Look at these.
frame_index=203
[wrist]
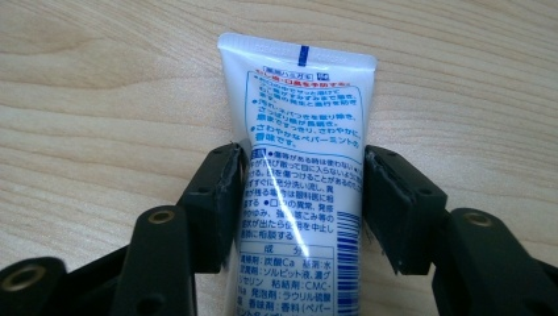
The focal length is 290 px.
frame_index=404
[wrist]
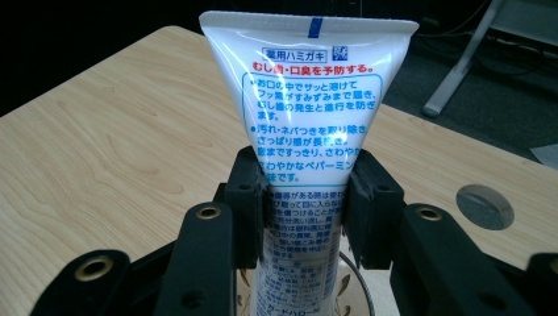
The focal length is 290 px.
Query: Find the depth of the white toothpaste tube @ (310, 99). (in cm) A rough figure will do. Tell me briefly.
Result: 8 cm from the camera.
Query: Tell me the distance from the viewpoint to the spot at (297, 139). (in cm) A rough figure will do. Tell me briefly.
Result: About 8 cm.
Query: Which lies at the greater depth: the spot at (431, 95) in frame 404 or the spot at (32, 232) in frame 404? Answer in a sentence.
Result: My answer is the spot at (431, 95) in frame 404.
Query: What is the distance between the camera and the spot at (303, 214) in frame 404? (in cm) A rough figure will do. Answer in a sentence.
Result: I'd estimate 9 cm.
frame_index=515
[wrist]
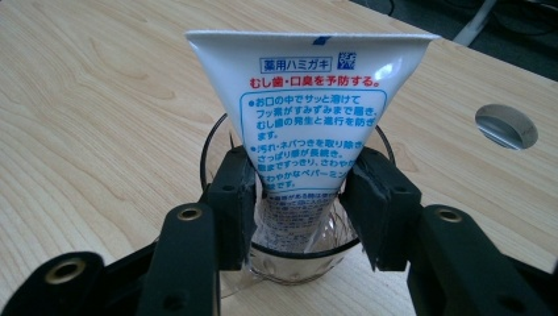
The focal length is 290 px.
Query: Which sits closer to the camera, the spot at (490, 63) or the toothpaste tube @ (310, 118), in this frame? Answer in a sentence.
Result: Pretty sure it's the toothpaste tube @ (310, 118).
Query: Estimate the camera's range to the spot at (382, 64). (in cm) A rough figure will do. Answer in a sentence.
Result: The depth is 7 cm.
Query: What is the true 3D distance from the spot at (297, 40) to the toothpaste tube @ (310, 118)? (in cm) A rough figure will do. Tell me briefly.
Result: Somewhere around 2 cm.
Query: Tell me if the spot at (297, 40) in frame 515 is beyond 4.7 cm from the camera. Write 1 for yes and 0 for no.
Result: 1
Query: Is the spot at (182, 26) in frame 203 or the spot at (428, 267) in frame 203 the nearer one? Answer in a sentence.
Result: The spot at (428, 267) in frame 203 is nearer.
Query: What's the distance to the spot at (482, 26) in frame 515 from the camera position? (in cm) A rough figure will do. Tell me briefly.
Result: Looks like 129 cm.
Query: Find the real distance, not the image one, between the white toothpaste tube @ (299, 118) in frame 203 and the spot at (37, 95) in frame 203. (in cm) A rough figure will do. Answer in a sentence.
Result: It's about 11 cm.
